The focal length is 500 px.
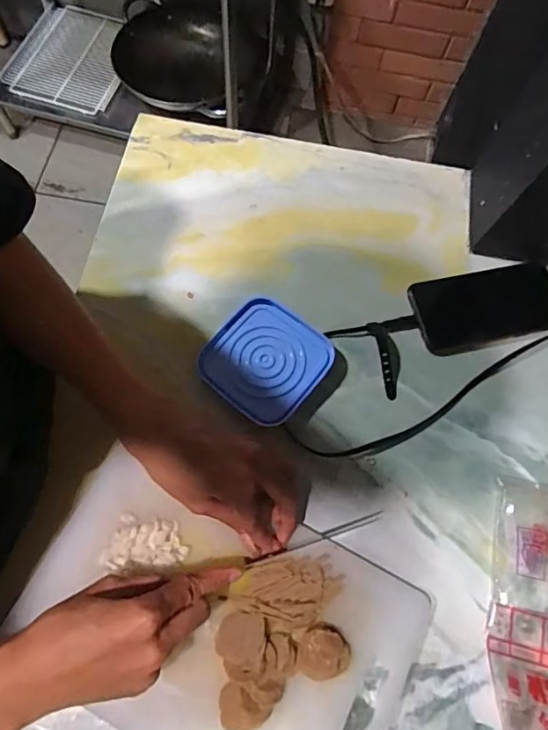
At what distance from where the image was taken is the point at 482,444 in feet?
1.55

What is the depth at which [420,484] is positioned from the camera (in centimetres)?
45.7

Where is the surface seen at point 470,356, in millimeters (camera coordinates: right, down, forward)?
(195, -11, 499)

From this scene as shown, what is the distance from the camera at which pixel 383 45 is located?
128.0cm

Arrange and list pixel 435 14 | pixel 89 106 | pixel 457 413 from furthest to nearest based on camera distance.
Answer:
pixel 89 106, pixel 435 14, pixel 457 413

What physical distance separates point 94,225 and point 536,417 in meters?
1.38

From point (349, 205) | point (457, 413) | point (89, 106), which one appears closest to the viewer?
point (457, 413)

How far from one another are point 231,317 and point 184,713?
12.99 inches

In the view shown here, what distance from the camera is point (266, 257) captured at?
1.700 feet

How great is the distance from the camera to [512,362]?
49.8 centimetres

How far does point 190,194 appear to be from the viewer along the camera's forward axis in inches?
21.22

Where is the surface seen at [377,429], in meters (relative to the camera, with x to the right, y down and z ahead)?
(0.096, 0.058, 0.470)

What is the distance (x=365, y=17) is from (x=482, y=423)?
1.21 metres

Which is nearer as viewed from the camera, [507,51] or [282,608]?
[282,608]

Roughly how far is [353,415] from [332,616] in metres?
0.17

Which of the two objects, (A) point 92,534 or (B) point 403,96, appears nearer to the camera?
(A) point 92,534

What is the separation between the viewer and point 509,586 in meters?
0.43

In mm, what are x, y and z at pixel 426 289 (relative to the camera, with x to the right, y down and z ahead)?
(155, -79, 507)

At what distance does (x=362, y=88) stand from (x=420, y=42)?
201 millimetres

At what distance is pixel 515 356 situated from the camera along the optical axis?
0.50 m

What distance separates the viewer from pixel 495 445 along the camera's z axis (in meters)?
0.47

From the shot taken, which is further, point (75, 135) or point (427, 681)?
point (75, 135)

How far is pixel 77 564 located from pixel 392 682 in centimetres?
26.7
